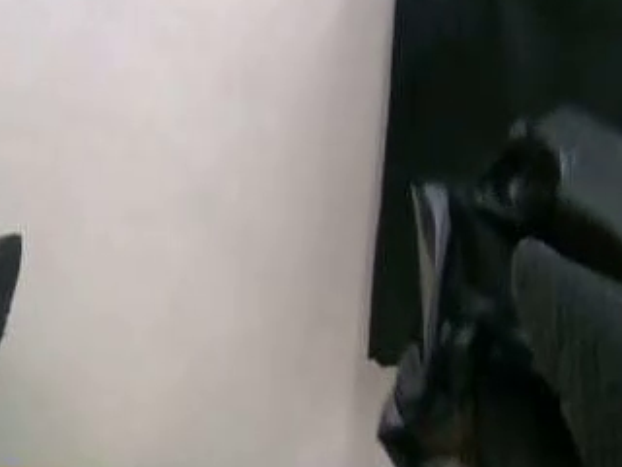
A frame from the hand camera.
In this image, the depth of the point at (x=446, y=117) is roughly 0.497m.
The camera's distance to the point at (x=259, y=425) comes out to 0.624m.
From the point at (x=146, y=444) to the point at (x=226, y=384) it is 0.098m.
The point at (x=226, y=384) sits 0.606m from the camera.
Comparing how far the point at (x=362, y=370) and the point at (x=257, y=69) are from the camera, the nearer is the point at (x=257, y=69).
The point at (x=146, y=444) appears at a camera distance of 0.617m.
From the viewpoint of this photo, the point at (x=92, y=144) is 0.520m away.
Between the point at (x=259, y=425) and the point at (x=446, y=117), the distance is 0.287m.
